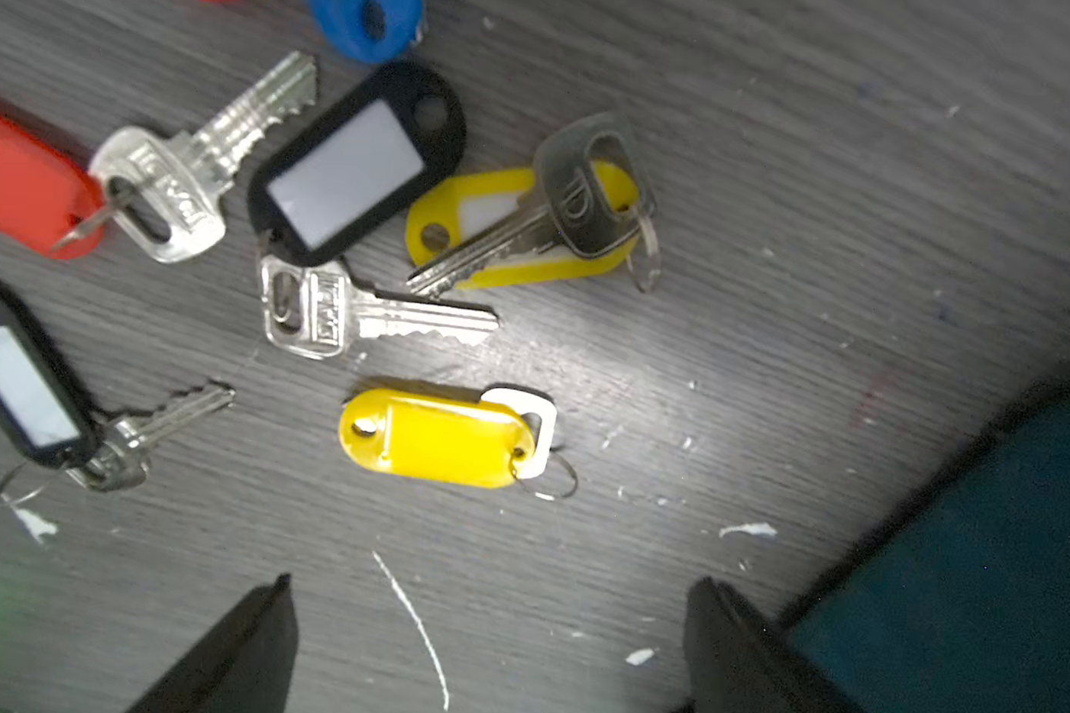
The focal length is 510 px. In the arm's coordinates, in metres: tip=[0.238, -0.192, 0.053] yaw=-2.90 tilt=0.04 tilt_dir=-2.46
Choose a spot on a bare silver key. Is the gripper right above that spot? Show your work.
Bare silver key: at (322, 311)
Spot straight below the gripper: (473, 471)
Offset right in the image ≈ -0.033 m
Offset up in the image ≈ 0.041 m
Image right, in the arm's axes = (cos(yaw), sin(yaw)) = (cos(-2.90), sin(-2.90)) = (-0.971, -0.239)
Image up, in the arm's axes = (-sin(yaw), cos(yaw)) = (0.239, -0.971)
Move = offset right × image right + offset up × image up = -0.033 × (-0.971, -0.239) + 0.041 × (0.239, -0.971) = (0.042, -0.032) m
Target = tip + move = (0.238, -0.192) + (0.042, -0.032) = (0.280, -0.224) m
Length of the move = √(0.042² + (-0.032)²) = 0.053 m
Lined up (within 0.02 m)? 0.053 ≥ 0.02, so no
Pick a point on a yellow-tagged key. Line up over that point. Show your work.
Yellow-tagged key: at (449, 441)
Spot straight below the gripper: (473, 471)
Offset right in the image ≈ -0.006 m
Offset up in the image ≈ 0.010 m
Image right, in the arm's axes = (cos(yaw), sin(yaw)) = (cos(-2.90), sin(-2.90)) = (-0.971, -0.239)
Image up, in the arm's axes = (-sin(yaw), cos(yaw)) = (0.239, -0.971)
Move = offset right × image right + offset up × image up = -0.006 × (-0.971, -0.239) + 0.010 × (0.239, -0.971) = (0.008, -0.008) m
Target = tip + move = (0.238, -0.192) + (0.008, -0.008) = (0.246, -0.200) m
Length of the move = √(0.008² + (-0.008)²) = 0.011 m
Lined up already (within 0.02 m)? 0.011 < 0.02, so yes
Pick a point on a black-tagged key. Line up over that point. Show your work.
Black-tagged key: at (383, 145)
Spot straight below the gripper: (473, 471)
Offset right in the image ≈ -0.017 m
Offset up in the image ≈ 0.074 m
Image right, in the arm's axes = (cos(yaw), sin(yaw)) = (cos(-2.90), sin(-2.90)) = (-0.971, -0.239)
Image up, in the arm's axes = (-sin(yaw), cos(yaw)) = (0.239, -0.971)
Move = offset right × image right + offset up × image up = -0.017 × (-0.971, -0.239) + 0.074 × (0.239, -0.971) = (0.034, -0.068) m
Target = tip + move = (0.238, -0.192) + (0.034, -0.068) = (0.272, -0.260) m
Length of the move = √(0.034² + (-0.068)²) = 0.076 m
Lined up already (within 0.02 m)? 0.076 ≥ 0.02, so no
